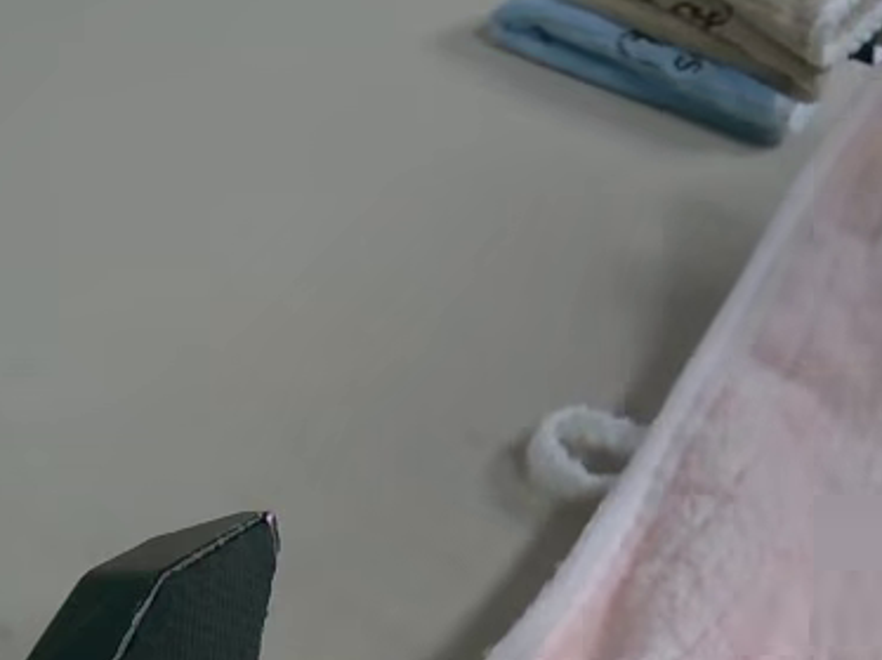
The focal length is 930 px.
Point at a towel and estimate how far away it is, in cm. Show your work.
Location: (541, 27)
Edges: (500, 8), (795, 127)
Size in pixels = √((795 − 500)² + (127 − 8)²) = 318 px
True size ≈ 16.6 cm
Depth = focal length × true size / size in pixels = 930 × 16.6 / 318 = 48.5 cm
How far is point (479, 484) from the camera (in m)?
0.219
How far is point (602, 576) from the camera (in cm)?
18.0
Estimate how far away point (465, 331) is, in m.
0.270
